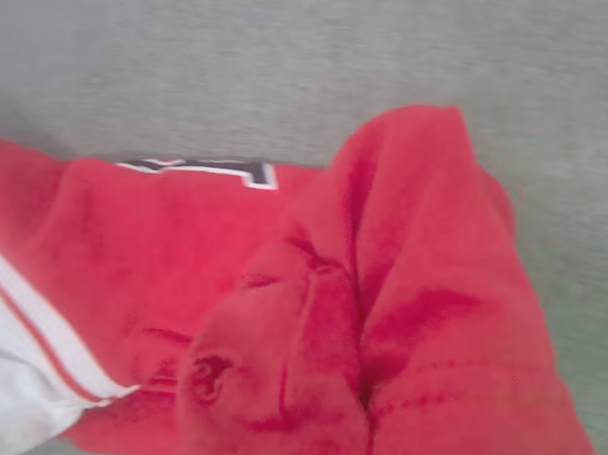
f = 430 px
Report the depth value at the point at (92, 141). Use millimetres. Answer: 229 mm
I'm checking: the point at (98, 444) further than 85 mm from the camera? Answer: yep
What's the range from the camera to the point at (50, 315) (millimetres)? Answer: 171 mm
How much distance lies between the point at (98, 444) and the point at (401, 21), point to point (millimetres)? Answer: 220 mm
